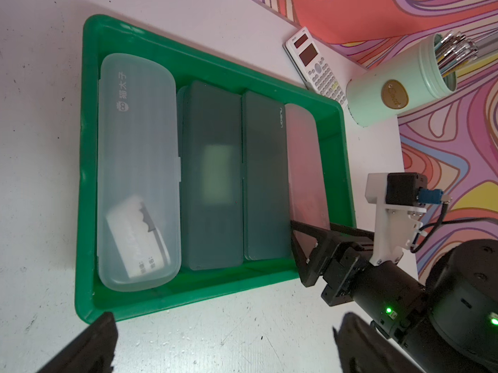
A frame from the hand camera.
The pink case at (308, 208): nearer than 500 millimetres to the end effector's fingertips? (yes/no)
yes
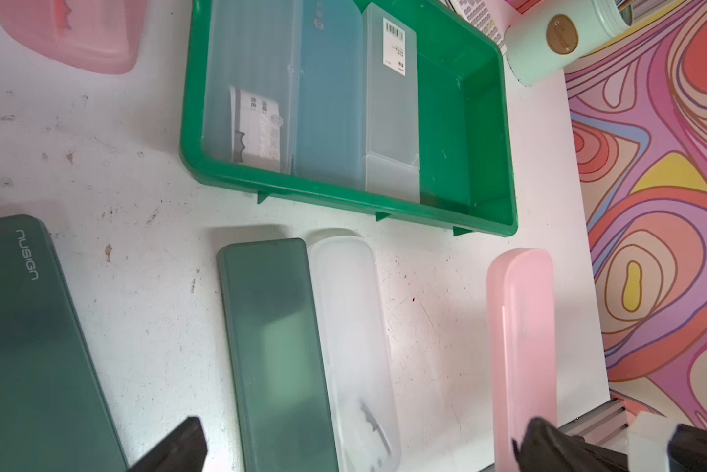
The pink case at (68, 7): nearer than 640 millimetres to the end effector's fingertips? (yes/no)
yes
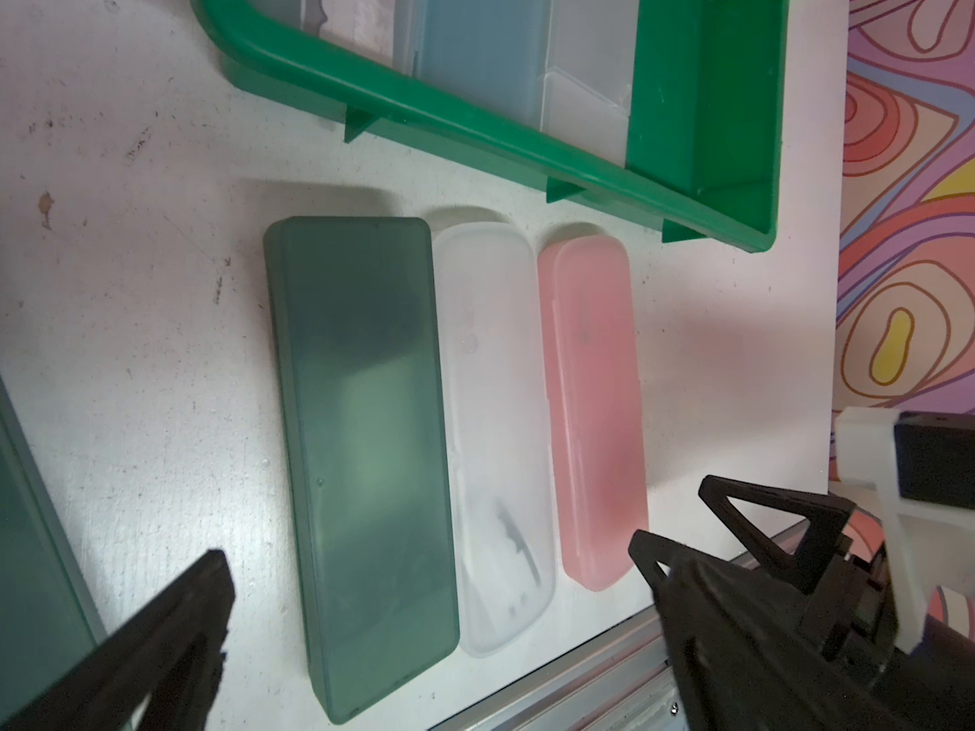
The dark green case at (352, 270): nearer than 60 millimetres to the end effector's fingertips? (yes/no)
no
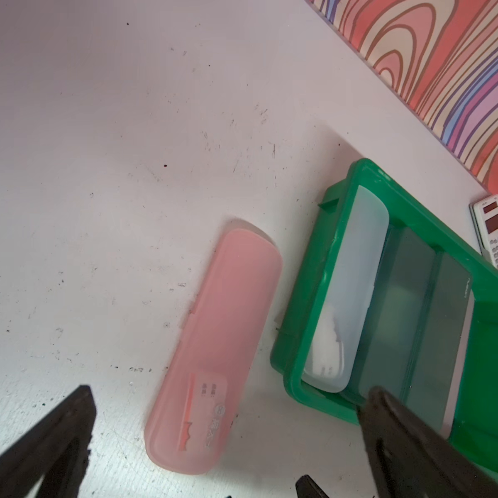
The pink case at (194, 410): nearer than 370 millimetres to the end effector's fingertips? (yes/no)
yes
